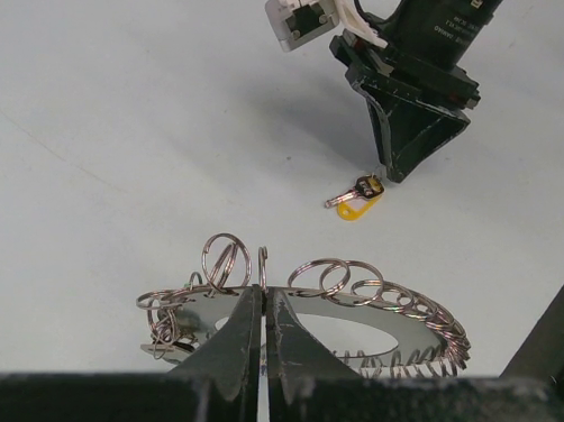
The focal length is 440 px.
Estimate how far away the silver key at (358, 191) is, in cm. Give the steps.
Real size ≈ 5.4 cm
Edge pixels: (327, 207), (379, 181)
Apparent size = √((379 - 327)² + (207 - 181)²) = 58 px
Distance from the camera = focal length · real size / apparent size = 440 · 5.4 / 58 = 41.0 cm
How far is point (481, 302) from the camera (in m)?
0.352
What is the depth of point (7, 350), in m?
0.367
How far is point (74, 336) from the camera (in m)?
0.368
